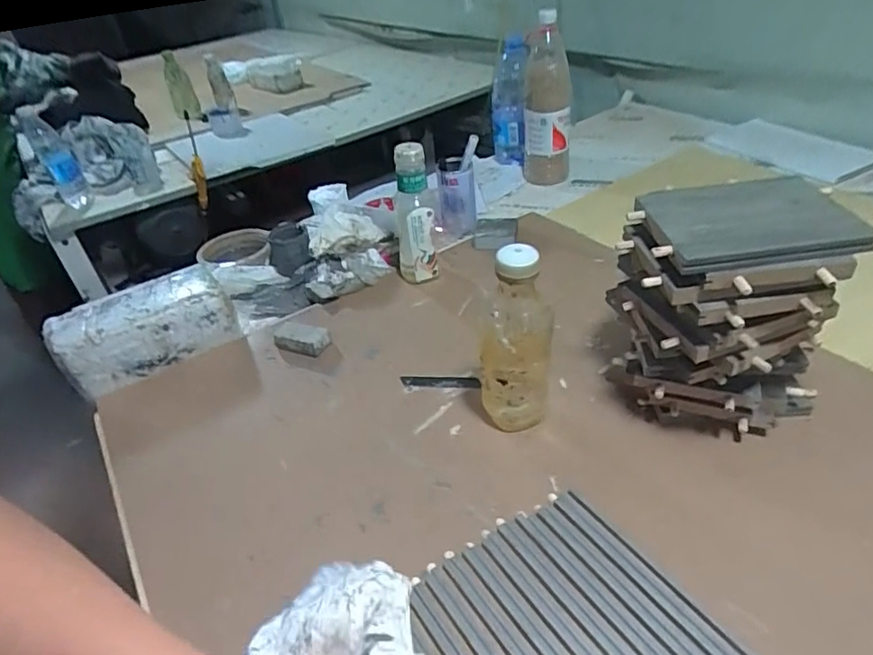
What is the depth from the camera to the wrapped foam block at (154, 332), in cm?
76.4
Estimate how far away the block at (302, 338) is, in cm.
75.0
